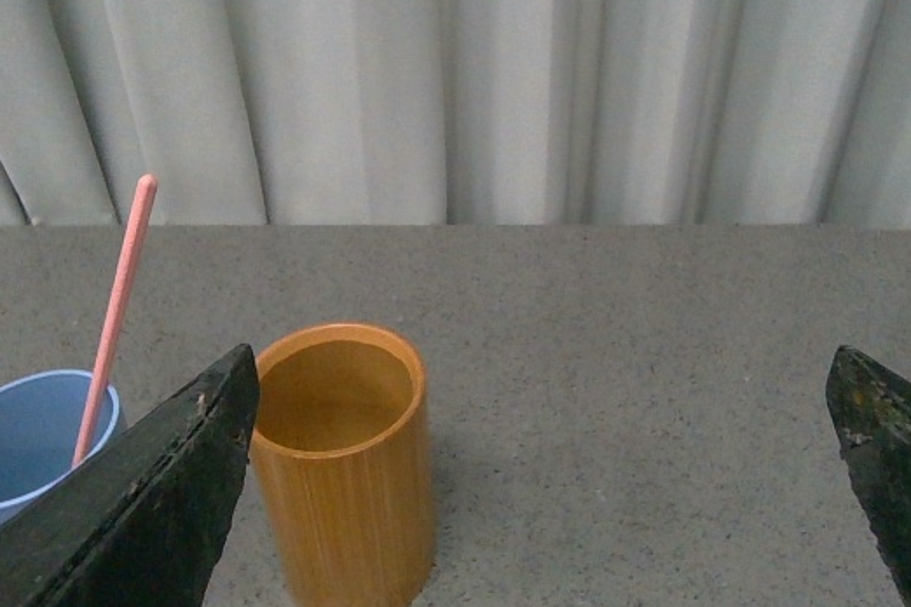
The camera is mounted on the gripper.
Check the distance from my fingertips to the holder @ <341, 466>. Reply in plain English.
Something like 8.1 inches.
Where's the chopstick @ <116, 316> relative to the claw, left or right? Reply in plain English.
Should be left.
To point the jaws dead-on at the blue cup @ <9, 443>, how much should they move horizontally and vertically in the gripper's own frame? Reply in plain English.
I'd say 9.5 inches left and 8.1 inches down.
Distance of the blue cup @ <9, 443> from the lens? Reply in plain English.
Somewhere near 13.5 inches.
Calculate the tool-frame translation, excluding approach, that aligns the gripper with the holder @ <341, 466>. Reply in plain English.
To center the holder @ <341, 466> on the tool axis, the gripper moves 2.4 inches left and 6.3 inches down.
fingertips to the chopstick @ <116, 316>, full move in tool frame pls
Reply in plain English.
Move 6.6 inches left, 5.0 inches down and 6.6 inches forward.
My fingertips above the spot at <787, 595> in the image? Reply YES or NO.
YES.
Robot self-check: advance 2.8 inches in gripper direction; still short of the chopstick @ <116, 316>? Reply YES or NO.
YES.
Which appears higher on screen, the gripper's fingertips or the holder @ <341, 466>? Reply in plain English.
The gripper's fingertips are higher in the camera image.
